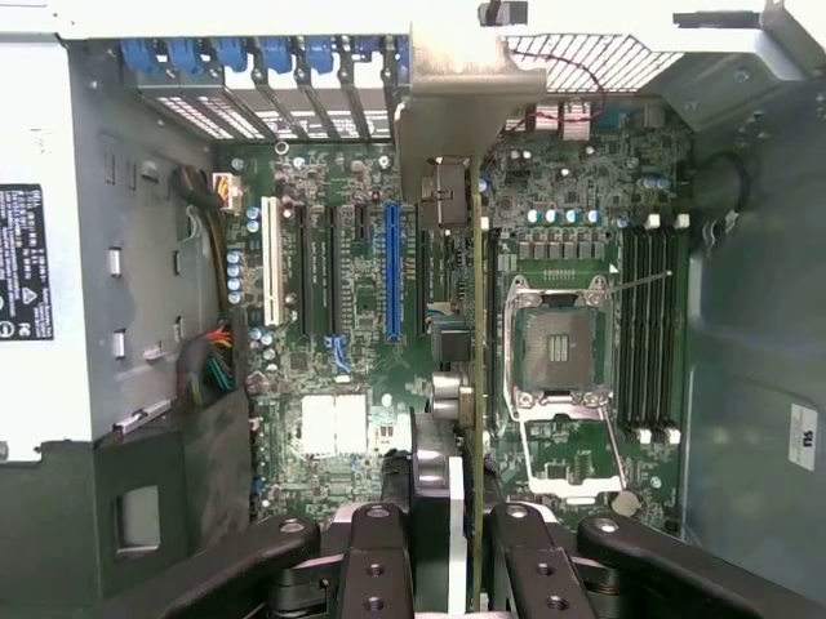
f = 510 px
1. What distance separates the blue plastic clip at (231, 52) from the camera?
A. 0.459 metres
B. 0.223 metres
B
